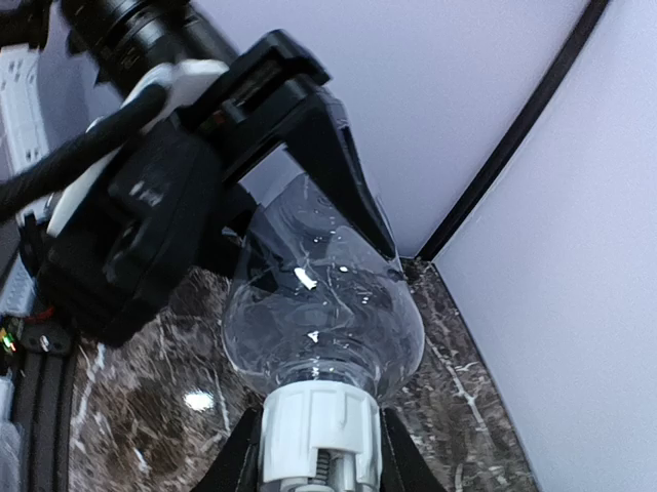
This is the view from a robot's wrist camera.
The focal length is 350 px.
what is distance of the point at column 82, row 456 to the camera roughly 10.7 inches
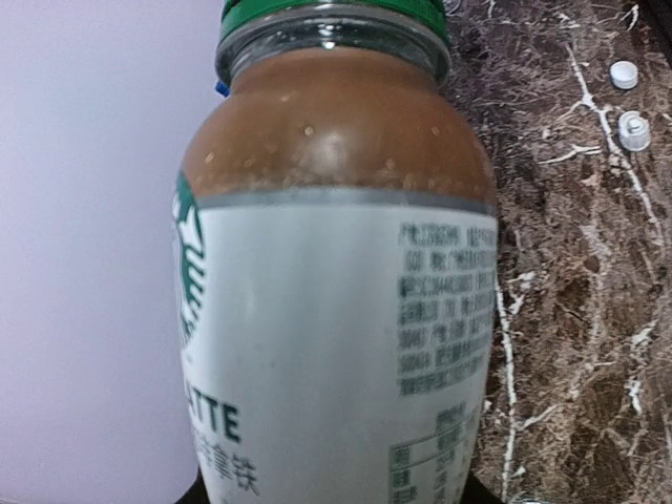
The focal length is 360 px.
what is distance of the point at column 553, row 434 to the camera roughly 9.2 inches
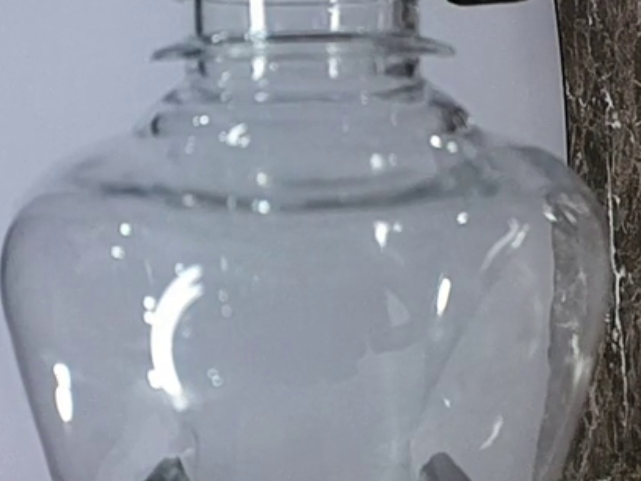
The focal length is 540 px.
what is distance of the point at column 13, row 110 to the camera roughly 21.7 inches
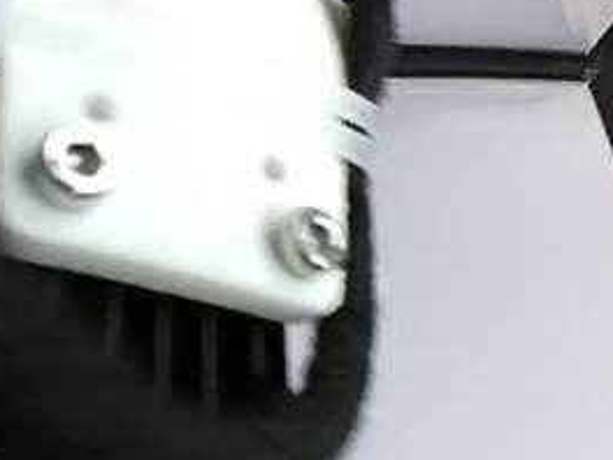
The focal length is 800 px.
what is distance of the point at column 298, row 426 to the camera roughly 2.8 inches
